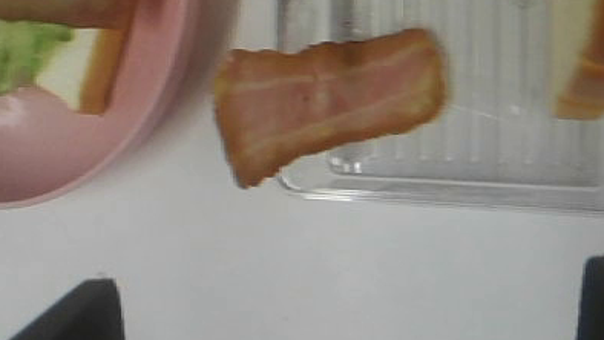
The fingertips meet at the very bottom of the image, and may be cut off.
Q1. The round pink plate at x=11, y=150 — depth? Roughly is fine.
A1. The depth of the round pink plate at x=11, y=150 is 382 mm.

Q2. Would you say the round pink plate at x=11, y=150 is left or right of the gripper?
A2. The round pink plate at x=11, y=150 lies to the gripper's left.

